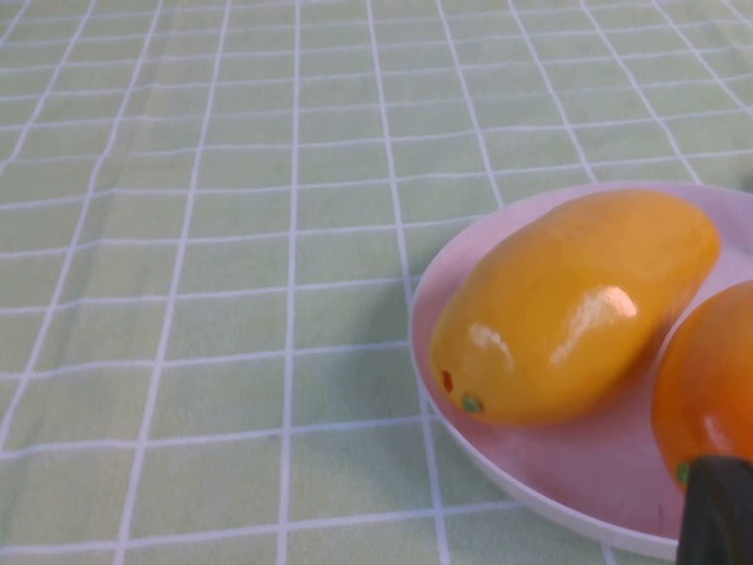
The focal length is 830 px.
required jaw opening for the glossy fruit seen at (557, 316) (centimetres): 6
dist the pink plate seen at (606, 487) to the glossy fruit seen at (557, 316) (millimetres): 58
